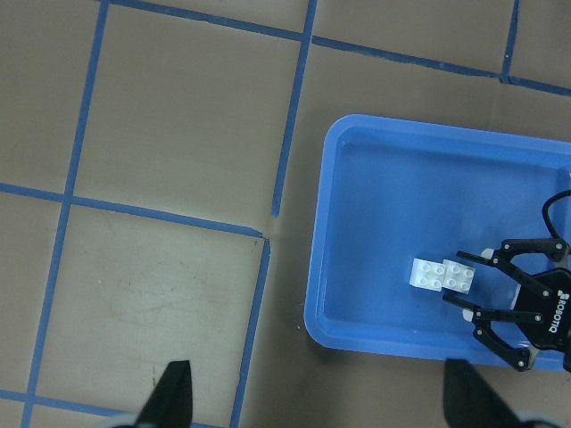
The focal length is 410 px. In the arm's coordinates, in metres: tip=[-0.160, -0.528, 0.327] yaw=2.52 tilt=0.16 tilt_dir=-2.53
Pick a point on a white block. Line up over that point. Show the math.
White block: at (426, 275)
Where the gripper would land: (286, 275)
Error right in the image ~ 0.162 m
Error up in the image ~ -0.003 m
Image right, in the arm's axes = (cos(yaw), sin(yaw)) = (cos(2.52), sin(2.52)) = (-0.813, 0.582)
Image up, in the arm's axes = (-sin(yaw), cos(yaw)) = (-0.582, -0.813)
Move = error right * image right + error up * image up = 0.162 * (-0.813, 0.582) + (-0.003) * (-0.582, -0.813) = (-0.130, 0.097) m
New position = tip + move = (-0.160, -0.528) + (-0.130, 0.097) = (-0.290, -0.431) m
Length of the move = sqrt((-0.130)**2 + 0.097**2) = 0.162 m
Already lined up (within 0.02 m)? 0.162 >= 0.02, so no
